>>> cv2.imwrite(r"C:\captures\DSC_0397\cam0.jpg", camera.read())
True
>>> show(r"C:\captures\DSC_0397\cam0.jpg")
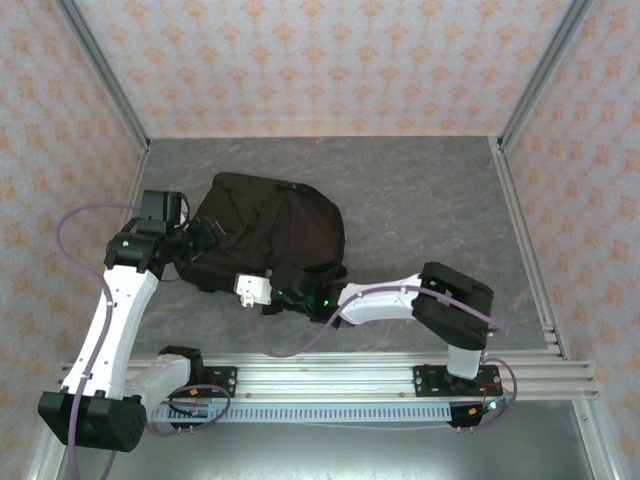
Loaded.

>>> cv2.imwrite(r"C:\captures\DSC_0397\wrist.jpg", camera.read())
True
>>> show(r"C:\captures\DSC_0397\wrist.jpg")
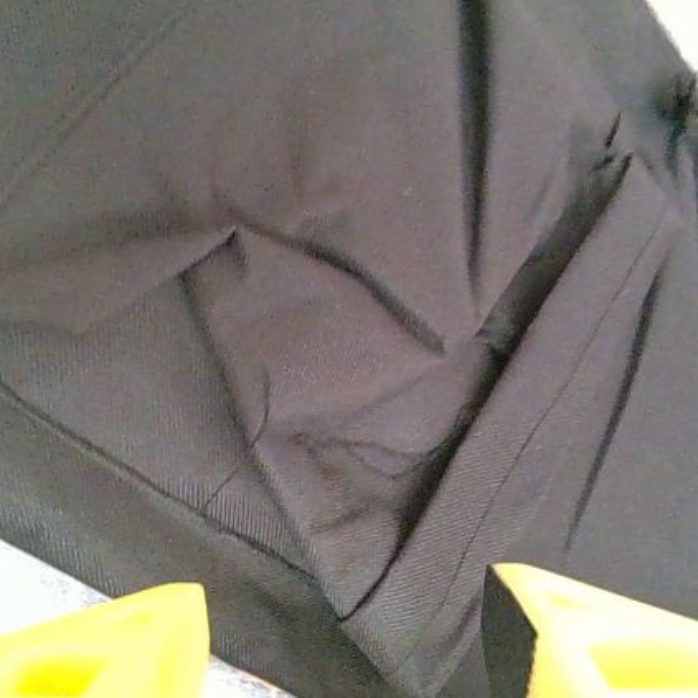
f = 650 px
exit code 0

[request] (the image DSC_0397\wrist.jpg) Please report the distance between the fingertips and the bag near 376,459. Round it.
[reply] The bag near 376,459 sits 10 centimetres from the gripper's fingertips.
